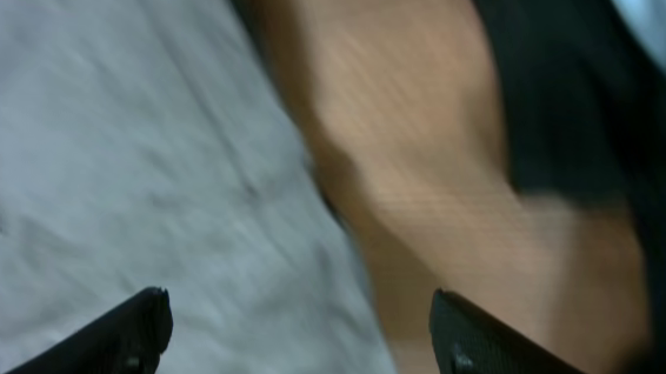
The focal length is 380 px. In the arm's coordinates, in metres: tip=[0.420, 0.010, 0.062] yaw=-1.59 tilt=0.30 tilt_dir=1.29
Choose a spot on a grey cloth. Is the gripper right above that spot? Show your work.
Grey cloth: pixel (119, 181)
Where the gripper would land: (349, 192)
Offset right in the picture ~ -0.121 m
Offset up in the picture ~ -0.011 m, after correcting for the viewing angle (in raw pixels, the point is above the landing spot)
Picture right, in the arm's axes = (cos(yaw), sin(yaw)) = (cos(-1.59), sin(-1.59)) = (-0.019, -1.000)
Picture up, in the arm's axes = (-sin(yaw), cos(yaw)) = (1.000, -0.019)
Move = offset right * picture right + offset up * picture up = -0.121 * (-0.019, -1.000) + (-0.011) * (1.000, -0.019) = (-0.009, 0.121) m
Target = tip + move = (0.420, 0.010) + (-0.009, 0.121) = (0.411, 0.131) m
Length of the move = sqrt((-0.009)**2 + 0.121**2) = 0.121 m
Lined up (within 0.02 m)? 0.121 >= 0.02, so no
